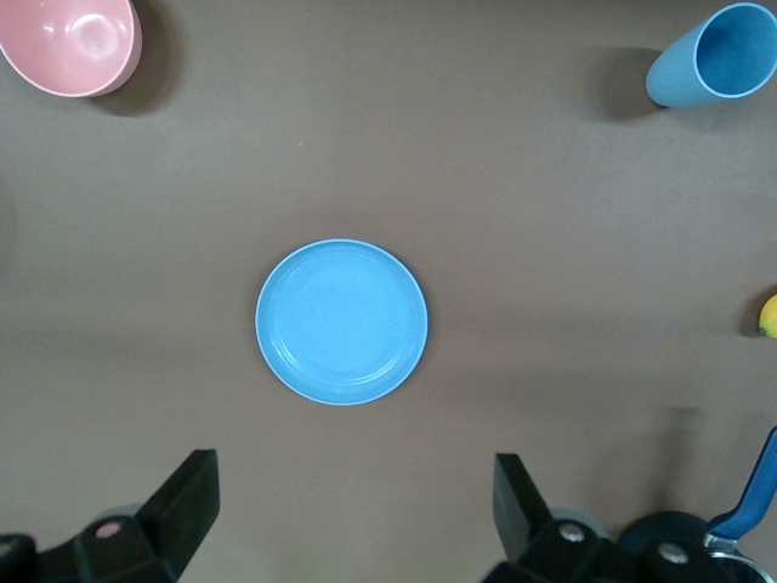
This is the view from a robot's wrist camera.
Query: To pick up the blue plate, how wide is it across?
(1) 12.9 cm (2) 19.8 cm
Result: 2
Query: please estimate depth for the blue plate
(1) 55.7 cm (2) 113.7 cm
Result: 1
Query: I'd like to know the distance between the blue cup at (721, 61) and the blue plate at (341, 309).
(1) 48.4 cm (2) 69.9 cm
Result: 1
Query: From this vantage point, how far off is the blue cup?
(1) 26.6 cm (2) 48.3 cm (3) 159.3 cm (4) 87.7 cm
Result: 2
